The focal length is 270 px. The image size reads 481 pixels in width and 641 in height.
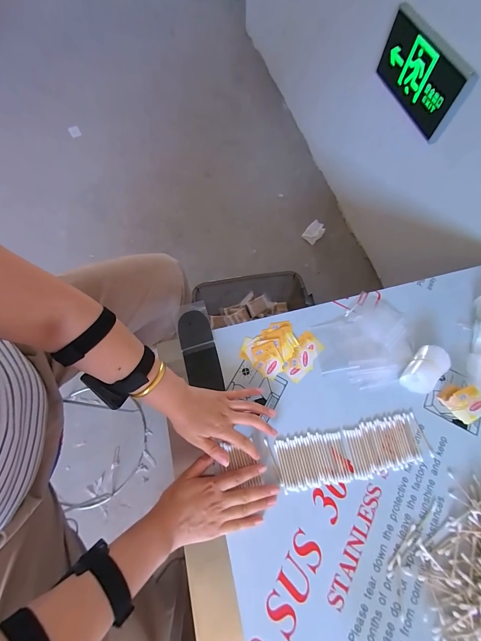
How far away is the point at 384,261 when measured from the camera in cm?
113.1

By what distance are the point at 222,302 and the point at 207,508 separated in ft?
2.257

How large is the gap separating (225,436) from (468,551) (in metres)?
0.381

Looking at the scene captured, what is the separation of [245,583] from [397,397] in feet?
1.209

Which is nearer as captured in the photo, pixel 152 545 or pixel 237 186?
pixel 152 545

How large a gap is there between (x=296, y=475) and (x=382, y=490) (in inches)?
5.31

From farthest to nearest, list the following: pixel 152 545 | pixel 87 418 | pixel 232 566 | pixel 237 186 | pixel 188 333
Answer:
pixel 237 186
pixel 87 418
pixel 188 333
pixel 232 566
pixel 152 545

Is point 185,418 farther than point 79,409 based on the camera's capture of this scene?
No

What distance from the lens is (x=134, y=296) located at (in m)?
0.531

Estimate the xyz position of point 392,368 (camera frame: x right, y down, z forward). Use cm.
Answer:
(27.4, 8.4, 49.2)

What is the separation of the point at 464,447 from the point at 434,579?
0.637 ft

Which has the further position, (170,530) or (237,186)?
(237,186)

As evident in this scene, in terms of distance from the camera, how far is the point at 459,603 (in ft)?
1.205

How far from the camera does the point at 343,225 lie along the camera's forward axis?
120.1 cm

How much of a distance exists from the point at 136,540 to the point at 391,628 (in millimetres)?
359

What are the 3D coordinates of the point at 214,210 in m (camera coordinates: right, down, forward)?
(-0.139, -0.594, 1.449)

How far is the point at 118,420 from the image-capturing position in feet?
2.957

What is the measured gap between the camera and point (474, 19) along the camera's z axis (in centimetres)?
63.0

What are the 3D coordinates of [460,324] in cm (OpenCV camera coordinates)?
(43.7, 0.5, 53.9)

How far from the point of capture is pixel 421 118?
2.526 feet

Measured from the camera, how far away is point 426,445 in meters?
0.454

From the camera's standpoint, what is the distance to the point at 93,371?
0.356m

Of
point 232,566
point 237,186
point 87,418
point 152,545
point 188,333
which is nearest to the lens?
point 152,545
